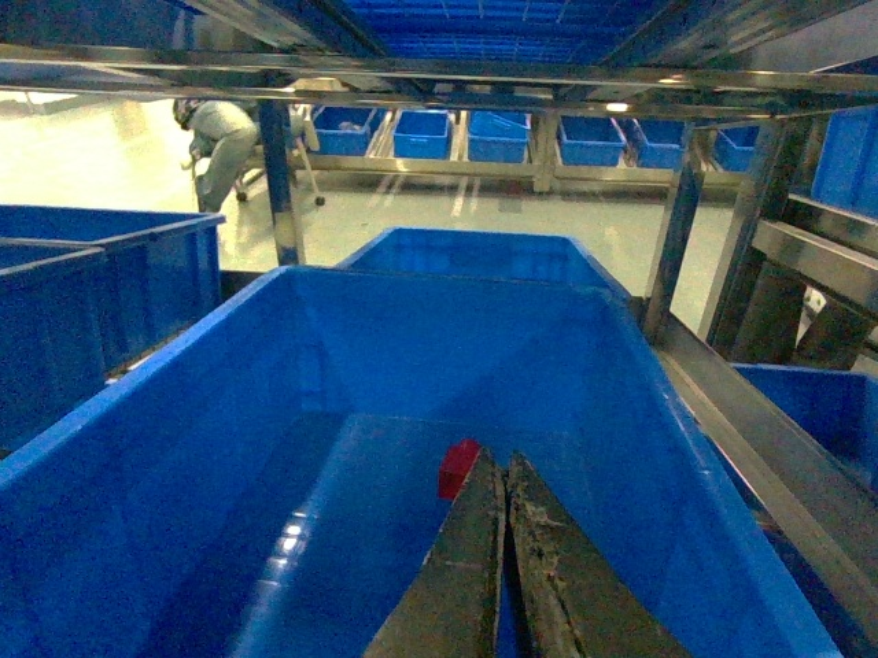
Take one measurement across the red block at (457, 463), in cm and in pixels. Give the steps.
True span ≈ 6.2 cm
Endpoints: (440, 498), (469, 439)
Apparent span = √((469 − 440)² + (498 − 439)²) = 66 px
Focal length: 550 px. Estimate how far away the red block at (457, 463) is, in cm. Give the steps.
Depth = focal length × true span / apparent span = 550 × 6.2 / 66 = 51.7 cm
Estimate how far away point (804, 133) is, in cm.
77.0
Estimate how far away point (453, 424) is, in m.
0.590
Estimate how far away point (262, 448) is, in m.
0.503
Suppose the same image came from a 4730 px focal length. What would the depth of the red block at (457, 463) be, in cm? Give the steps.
Depth = focal length × true span / apparent span = 4730 × 6.2 / 66 = 444.3 cm
